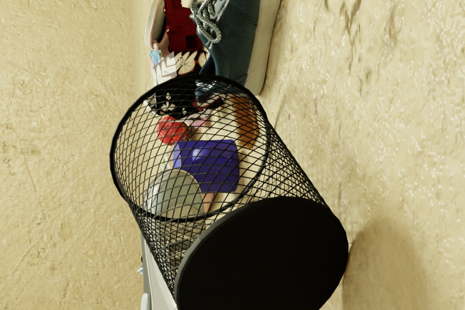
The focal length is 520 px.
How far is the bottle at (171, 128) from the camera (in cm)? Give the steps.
Opposite edges: (156, 130), (190, 130)
True span ≈ 7.0 cm
Apparent span = 190 − 156 = 34 px
Distance from the camera = focal length × true span ÷ apparent span = 520 × 7.0 ÷ 34 = 107.1 cm
